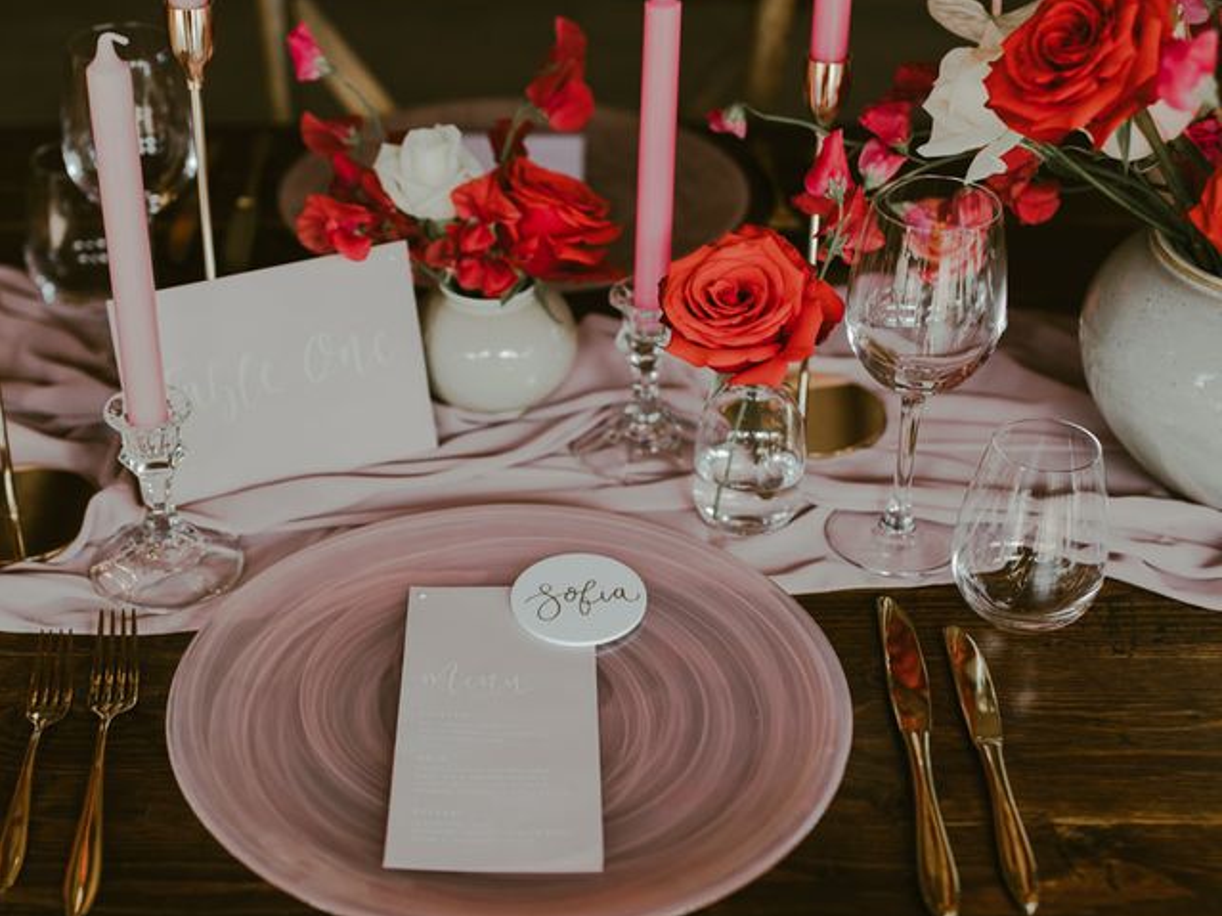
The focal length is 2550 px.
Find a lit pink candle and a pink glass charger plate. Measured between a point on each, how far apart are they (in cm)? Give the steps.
Lit pink candle: at (127, 236), depth ~ 122.3 cm
Pink glass charger plate: at (666, 727), depth ~ 122.4 cm
Difference across the image ~ 35.0 cm
Depth difference = 122.4 - 122.3 = 0.1 cm
Distance = sqrt(difference across the image**2 + depth difference**2) = sqrt(35.0**2 + 0.1**2) = 35.0 cm
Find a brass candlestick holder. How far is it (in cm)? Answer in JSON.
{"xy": [4, 492], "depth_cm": 141.1}
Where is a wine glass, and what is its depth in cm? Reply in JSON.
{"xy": [920, 343], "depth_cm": 129.8}
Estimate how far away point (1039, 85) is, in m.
1.182
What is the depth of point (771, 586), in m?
1.298
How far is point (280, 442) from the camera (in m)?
1.398
